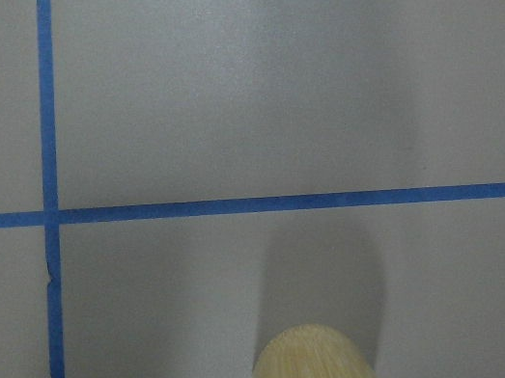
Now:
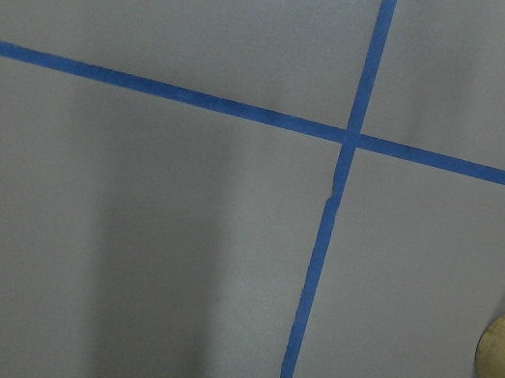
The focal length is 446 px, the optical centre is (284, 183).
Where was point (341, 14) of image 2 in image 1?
[3, 105]
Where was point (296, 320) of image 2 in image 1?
out of view
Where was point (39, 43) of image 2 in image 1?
out of view
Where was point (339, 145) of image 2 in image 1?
[41, 227]
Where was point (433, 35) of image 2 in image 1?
[96, 96]
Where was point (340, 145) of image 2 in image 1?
[42, 227]
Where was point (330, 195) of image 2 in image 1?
[49, 279]
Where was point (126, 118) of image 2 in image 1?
out of view
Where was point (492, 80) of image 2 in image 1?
[168, 119]
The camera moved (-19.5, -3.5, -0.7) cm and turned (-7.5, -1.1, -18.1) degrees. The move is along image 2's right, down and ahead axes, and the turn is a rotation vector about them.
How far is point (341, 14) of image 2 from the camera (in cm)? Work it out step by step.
Match in image 1: (3, 105)
Lens distortion: small
With the camera's turn undone = (3, 105) rotated by (7.5, 1.1, 18.1) degrees = (51, -41)
Parallax in x = 51 - 341 = -290 px
Pixels from centre = 51 - 284 = -233 px
Depth = (focal length * move right - pixels from centre * move ahead) / parallax = (446 * (-19.5) - (-233) * (-0.7)) / (-290) = (-8697 - 163.1) / (-290) = -8860.1 / (-290) = 30.6 cm
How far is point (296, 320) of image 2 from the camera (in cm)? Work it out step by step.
Match in image 1: out of view, so can't triangulate
Depth ≈ 32.9 cm
